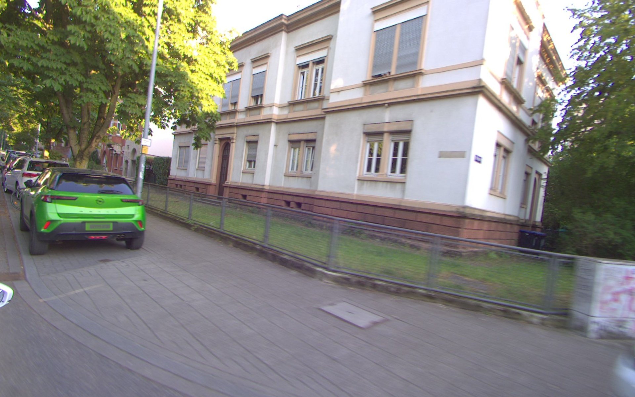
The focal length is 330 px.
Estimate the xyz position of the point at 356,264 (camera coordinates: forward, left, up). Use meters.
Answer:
(6.61, -0.76, -1.12)

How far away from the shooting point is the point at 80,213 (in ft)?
18.7

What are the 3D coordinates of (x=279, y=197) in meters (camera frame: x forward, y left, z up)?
(16.31, 1.99, 0.46)

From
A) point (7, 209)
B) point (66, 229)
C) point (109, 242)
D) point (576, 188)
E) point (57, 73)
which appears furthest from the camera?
point (576, 188)

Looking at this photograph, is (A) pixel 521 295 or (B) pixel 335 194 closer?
(A) pixel 521 295

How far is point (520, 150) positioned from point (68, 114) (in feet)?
54.3

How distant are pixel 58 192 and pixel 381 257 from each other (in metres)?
6.24

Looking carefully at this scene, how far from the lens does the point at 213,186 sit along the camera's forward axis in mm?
20718

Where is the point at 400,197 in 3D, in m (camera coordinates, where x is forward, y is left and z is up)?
(10.98, -2.74, 0.31)

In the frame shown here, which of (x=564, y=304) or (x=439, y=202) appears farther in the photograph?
(x=439, y=202)

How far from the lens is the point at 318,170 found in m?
14.6

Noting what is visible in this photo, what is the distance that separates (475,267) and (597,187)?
36.1ft

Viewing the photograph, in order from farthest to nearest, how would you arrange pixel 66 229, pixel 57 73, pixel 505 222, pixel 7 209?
pixel 505 222 > pixel 7 209 > pixel 57 73 > pixel 66 229

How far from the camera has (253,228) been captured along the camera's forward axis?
384 inches

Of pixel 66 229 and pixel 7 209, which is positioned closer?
pixel 66 229

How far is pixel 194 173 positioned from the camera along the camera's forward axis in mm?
22775

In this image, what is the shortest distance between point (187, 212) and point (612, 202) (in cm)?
1579

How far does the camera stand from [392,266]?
6.51 m

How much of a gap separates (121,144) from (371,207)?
3662 cm

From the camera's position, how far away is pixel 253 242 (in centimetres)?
741

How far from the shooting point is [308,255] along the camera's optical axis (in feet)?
22.7

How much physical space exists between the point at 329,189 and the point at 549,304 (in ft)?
29.8

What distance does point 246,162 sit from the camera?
18586 mm
